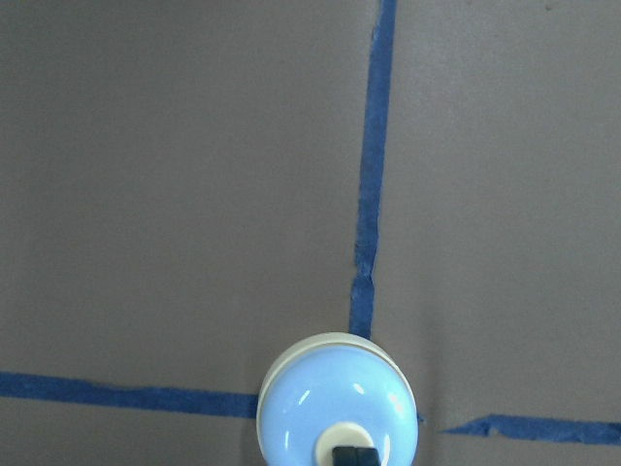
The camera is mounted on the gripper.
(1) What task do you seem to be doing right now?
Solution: I seem to be reaching down to press the top of a round, bell-like object.
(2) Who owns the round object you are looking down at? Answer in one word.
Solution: Unknown
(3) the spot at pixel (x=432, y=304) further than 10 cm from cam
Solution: Yes.
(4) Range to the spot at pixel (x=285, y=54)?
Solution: 19.4 cm.
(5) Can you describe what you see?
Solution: A shiny light-blue dome with a cream rim and a cream top sits on a grey surface marked with strips of dark blue tape, with a dark tip at the bottom edge of the view.
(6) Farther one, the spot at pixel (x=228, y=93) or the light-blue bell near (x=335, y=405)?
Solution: The spot at pixel (x=228, y=93).
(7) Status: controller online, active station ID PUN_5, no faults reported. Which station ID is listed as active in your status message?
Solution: The active station ID is PUN_5.
